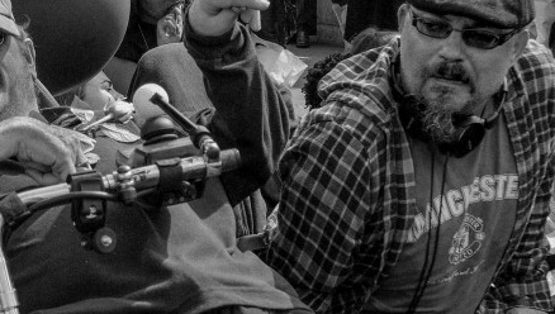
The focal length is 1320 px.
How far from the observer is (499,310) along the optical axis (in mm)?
3288

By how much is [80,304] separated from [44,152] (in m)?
0.31

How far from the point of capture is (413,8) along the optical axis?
308 centimetres

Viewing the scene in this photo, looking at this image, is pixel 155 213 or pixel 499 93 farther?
pixel 499 93

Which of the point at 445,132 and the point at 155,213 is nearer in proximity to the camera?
the point at 155,213

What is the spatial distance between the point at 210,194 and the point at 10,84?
1.90 ft

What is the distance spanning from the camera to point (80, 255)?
8.38ft

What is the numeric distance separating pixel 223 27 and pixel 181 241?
1.07 meters

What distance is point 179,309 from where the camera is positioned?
2532 mm

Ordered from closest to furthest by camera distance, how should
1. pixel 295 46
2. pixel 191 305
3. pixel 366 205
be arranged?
pixel 191 305
pixel 366 205
pixel 295 46

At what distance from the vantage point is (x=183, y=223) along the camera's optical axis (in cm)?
268

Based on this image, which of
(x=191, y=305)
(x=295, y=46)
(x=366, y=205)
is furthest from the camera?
(x=295, y=46)

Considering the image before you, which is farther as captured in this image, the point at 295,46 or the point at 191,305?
the point at 295,46

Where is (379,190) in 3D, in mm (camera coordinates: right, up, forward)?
(229, -75, 3008)

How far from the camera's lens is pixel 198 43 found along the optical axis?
3.61 m

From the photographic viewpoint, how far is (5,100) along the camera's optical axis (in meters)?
2.86

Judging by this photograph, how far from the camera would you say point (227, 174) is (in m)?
3.55

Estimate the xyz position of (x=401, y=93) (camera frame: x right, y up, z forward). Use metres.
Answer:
(0.28, 0.15, 3.07)

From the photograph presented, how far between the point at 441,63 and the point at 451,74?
0.11 feet

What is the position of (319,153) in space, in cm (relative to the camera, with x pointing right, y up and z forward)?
(10, 1, 301)

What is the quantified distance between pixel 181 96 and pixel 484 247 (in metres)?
0.87

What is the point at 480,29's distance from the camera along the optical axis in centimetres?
305

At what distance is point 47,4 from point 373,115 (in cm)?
92
